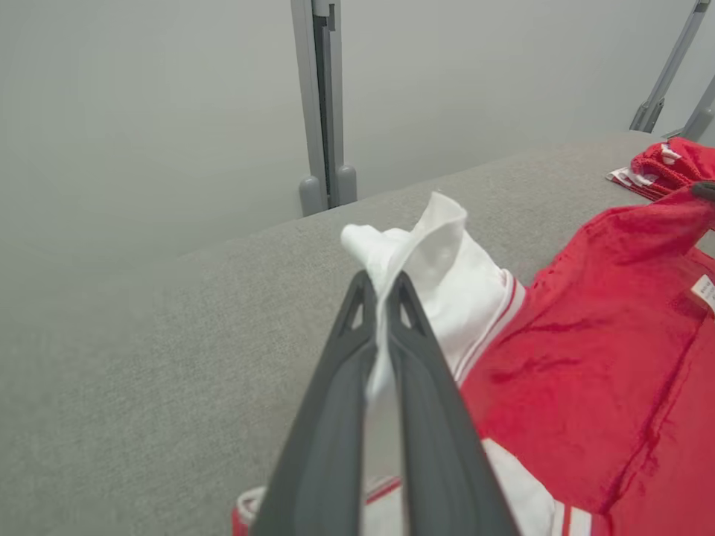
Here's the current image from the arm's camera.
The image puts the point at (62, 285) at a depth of 589mm.
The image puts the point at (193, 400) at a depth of 245mm.
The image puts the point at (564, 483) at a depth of 186mm.
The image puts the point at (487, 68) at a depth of 674mm.
